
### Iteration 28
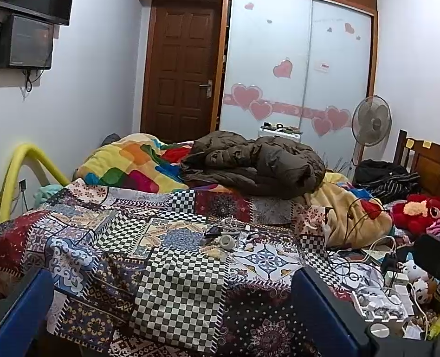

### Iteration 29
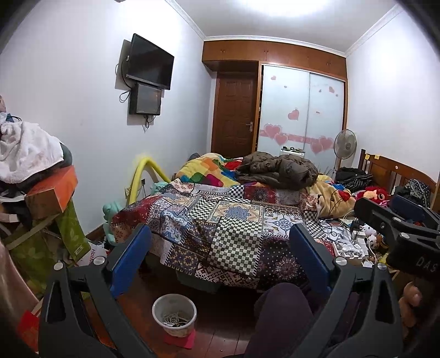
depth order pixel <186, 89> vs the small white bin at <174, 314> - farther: pixel <186, 89>
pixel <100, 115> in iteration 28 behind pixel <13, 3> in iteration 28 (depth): 1.5m
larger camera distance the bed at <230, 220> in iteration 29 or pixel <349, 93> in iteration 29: pixel <349, 93> in iteration 29
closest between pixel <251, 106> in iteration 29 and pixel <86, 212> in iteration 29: pixel <86, 212> in iteration 29
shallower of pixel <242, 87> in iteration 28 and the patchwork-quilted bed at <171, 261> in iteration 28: the patchwork-quilted bed at <171, 261> in iteration 28
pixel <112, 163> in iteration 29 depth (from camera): 1.2m
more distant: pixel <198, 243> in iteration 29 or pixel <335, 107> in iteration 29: pixel <335, 107> in iteration 29
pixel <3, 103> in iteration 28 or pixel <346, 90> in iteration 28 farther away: pixel <346, 90> in iteration 28
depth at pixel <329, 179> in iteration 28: 1.5m
